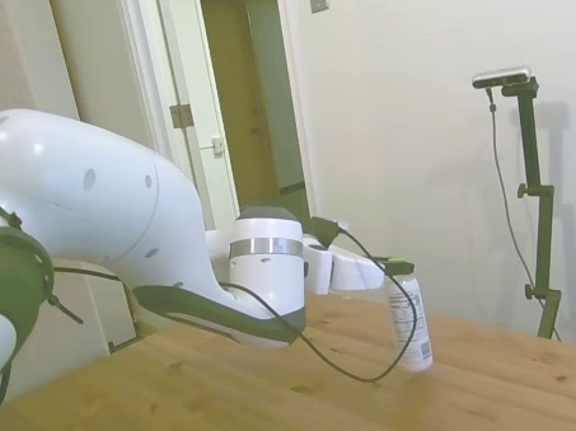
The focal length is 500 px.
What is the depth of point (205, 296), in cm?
55.2
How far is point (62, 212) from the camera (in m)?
0.465
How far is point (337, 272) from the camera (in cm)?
70.6
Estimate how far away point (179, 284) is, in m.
0.528
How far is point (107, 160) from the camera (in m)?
0.466
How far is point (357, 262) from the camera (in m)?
0.704
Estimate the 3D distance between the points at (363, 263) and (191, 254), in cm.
26.5
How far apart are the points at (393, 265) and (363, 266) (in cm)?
11.8
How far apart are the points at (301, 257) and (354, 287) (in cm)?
11.6
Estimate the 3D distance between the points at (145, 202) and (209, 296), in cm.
12.8
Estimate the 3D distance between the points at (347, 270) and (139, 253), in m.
0.300
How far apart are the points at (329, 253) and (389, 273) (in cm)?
15.1
